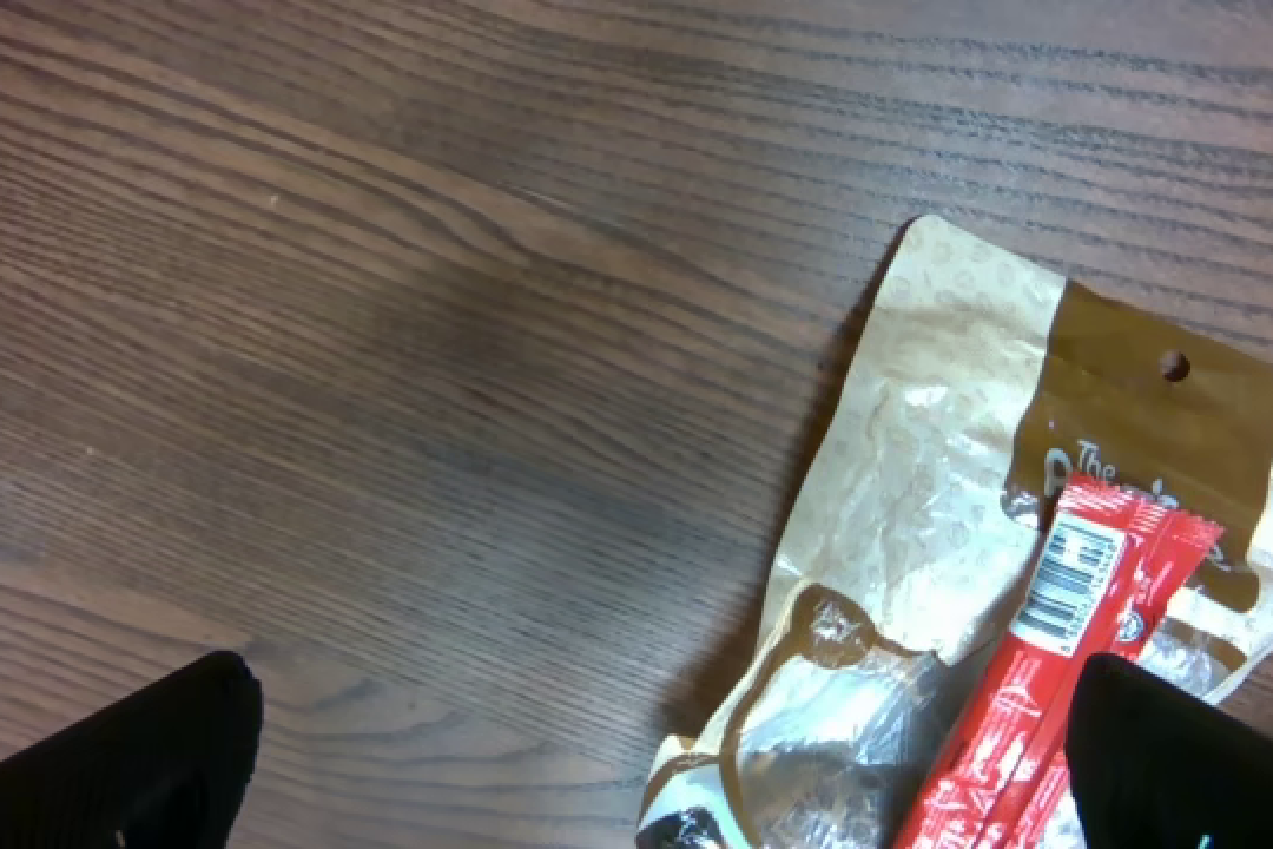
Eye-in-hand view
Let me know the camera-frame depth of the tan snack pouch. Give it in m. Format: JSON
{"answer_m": 0.194}
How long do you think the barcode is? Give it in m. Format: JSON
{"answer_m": 0.032}
